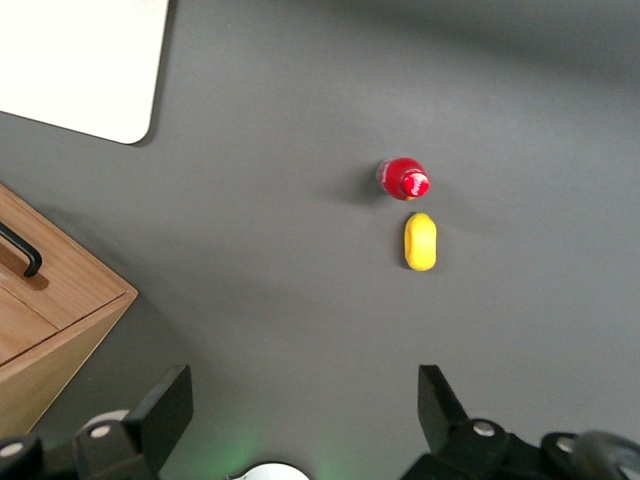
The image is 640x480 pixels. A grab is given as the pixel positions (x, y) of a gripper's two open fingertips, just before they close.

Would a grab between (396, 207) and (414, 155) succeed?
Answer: Yes

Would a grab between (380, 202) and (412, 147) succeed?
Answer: No

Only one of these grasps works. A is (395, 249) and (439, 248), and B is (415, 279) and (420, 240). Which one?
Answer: A

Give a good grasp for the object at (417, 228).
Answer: [[397, 241], [437, 239]]

